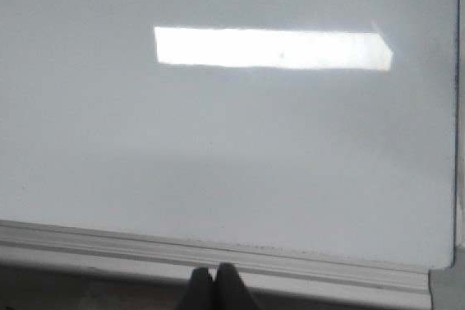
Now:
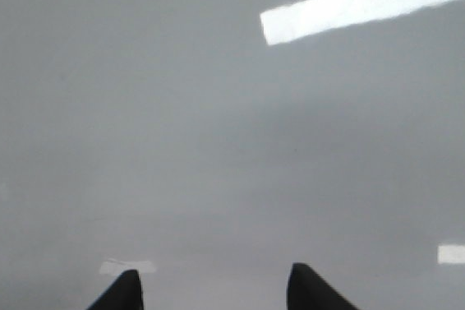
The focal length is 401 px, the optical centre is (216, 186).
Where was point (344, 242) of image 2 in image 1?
[182, 108]
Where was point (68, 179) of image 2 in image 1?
out of view
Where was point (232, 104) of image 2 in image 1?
out of view
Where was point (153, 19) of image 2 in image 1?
out of view
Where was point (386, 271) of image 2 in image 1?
[224, 148]
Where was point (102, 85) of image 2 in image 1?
out of view
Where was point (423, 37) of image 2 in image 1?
out of view
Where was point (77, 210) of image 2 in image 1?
out of view
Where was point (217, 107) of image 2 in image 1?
out of view
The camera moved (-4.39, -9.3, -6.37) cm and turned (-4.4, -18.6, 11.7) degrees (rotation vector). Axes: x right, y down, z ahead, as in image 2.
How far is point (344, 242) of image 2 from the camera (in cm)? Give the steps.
In image 1: (182, 108)
Lens distortion: small
With the camera's turn undone = (182, 108) rotated by (4.4, 18.6, -11.7) degrees = (295, 69)
Disparity in y = 69 − 242 = -173 px
Pixels from centre = 69 − 186 = -117 px
Depth = (focal length × move down − pixels from centre × move ahead) ÷ disparity = (401 × (-9.3) − (-117) × (-6.37)) ÷ (-173) = (-3729.3 − 745.29) ÷ (-173) = -4474.59 ÷ (-173) = 25.9 cm
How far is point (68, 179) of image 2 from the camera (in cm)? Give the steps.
In image 1: out of view, so can't triangulate
Depth ≈ 33.0 cm
